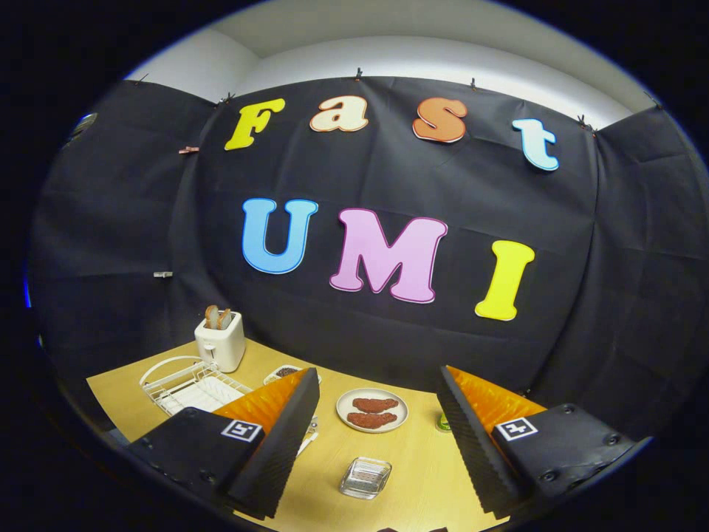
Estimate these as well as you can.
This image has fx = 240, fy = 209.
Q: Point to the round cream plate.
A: (372, 410)
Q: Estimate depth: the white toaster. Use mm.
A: approx. 590 mm
